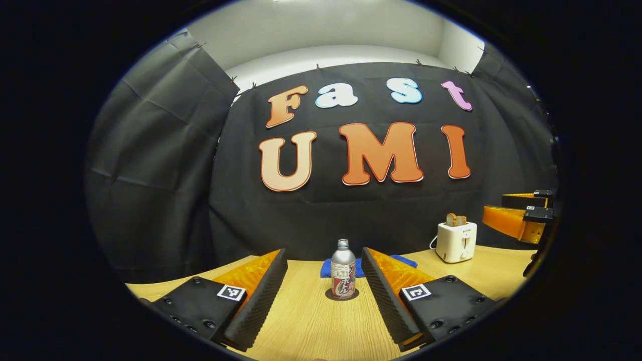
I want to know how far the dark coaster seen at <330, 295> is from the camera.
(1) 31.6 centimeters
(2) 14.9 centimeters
(1) 31.6 centimeters
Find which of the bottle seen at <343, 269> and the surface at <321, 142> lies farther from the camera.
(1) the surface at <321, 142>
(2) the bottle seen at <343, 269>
(1) the surface at <321, 142>
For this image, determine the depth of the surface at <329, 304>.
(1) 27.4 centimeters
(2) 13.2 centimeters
(1) 27.4 centimeters
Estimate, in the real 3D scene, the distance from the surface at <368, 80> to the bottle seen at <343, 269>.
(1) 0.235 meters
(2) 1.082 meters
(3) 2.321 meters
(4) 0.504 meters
(2) 1.082 meters
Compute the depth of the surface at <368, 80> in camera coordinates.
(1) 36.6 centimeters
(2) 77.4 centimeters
(2) 77.4 centimeters
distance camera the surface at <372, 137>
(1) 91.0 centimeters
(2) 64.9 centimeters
(2) 64.9 centimeters
